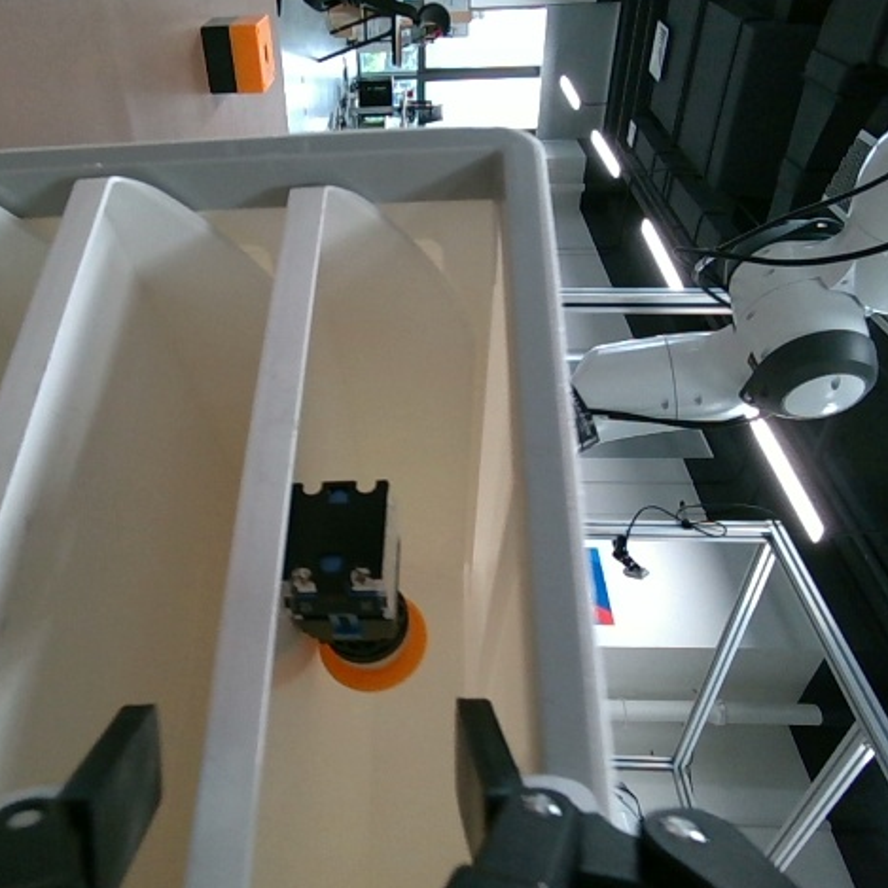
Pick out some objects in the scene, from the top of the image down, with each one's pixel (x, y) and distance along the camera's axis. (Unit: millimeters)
1. orange black box: [239, 52], 804 mm
2. black orange mechanical part: [394, 669], 246 mm

